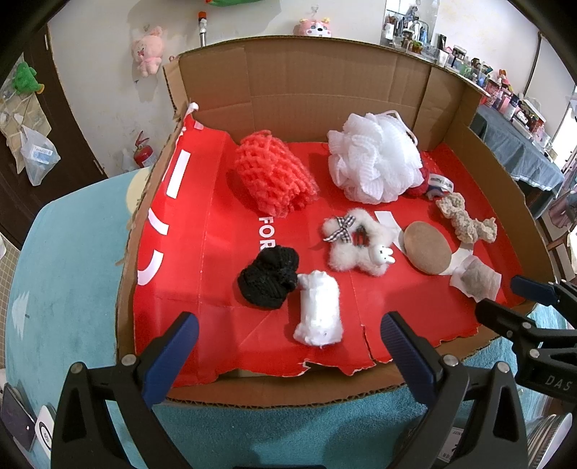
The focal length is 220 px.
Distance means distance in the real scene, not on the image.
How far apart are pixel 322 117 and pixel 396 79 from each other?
106 mm

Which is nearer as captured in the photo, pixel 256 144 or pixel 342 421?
pixel 342 421

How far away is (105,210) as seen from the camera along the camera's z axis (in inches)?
8.32

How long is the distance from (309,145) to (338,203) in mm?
100

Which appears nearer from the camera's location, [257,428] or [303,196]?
[257,428]

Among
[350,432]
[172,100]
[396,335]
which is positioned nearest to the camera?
[396,335]

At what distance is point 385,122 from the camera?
0.539ft

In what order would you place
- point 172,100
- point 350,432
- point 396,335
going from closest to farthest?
point 396,335 → point 350,432 → point 172,100

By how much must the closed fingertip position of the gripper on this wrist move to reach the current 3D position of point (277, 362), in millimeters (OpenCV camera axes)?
(-7, 37, -3)

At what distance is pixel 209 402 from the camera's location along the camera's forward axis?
92 mm

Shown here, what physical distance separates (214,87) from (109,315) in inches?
9.85

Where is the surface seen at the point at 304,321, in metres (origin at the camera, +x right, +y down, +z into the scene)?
(0.010, 0.045, 0.134)

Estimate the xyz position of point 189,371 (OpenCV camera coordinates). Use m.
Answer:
(-0.064, 0.078, 0.116)

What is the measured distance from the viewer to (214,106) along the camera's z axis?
7.75 inches

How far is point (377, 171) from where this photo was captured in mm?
163

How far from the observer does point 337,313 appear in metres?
0.139

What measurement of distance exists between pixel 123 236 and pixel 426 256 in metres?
0.306

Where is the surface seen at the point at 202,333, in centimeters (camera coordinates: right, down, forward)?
(-5.9, 5.7, 13.5)

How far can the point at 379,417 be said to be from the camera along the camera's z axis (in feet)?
0.385

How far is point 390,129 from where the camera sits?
6.26 inches

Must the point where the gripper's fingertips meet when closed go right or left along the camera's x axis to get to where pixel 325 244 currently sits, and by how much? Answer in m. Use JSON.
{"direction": "right", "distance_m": 0.030}

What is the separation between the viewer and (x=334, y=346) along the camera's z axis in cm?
13.7

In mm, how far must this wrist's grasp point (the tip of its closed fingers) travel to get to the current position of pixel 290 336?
28

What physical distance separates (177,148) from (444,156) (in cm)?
34.5

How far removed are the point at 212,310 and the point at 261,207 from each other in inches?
3.77

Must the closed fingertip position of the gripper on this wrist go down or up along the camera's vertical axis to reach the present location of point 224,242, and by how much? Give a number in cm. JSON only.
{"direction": "up", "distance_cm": 4.1}
